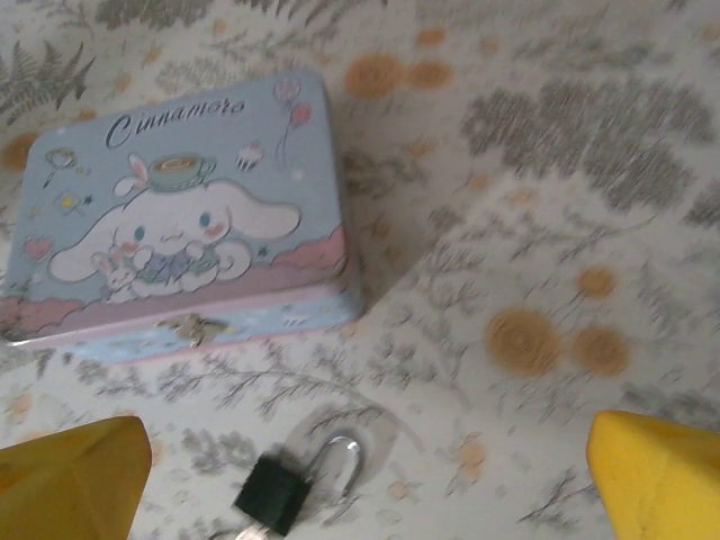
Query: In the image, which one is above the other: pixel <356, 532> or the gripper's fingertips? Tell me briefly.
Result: In the image, the gripper's fingertips are above pixel <356, 532>.
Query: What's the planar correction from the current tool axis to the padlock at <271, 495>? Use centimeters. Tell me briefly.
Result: Move the gripper 4.7 centimeters left and 12.4 centimeters down.
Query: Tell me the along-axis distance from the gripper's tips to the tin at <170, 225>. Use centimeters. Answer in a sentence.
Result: The along-axis distance from the fingertips to the tin at <170, 225> works out to 13.4 centimeters.
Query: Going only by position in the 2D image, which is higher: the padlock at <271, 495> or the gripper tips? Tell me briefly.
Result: In the 2D image, the gripper tips appear higher than the padlock at <271, 495>.
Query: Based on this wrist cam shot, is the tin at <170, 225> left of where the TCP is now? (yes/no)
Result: Yes
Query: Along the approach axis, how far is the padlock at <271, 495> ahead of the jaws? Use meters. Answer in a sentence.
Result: Measured along the approach axis, the fingertips are short of the padlock at <271, 495> by 0.082 meters.
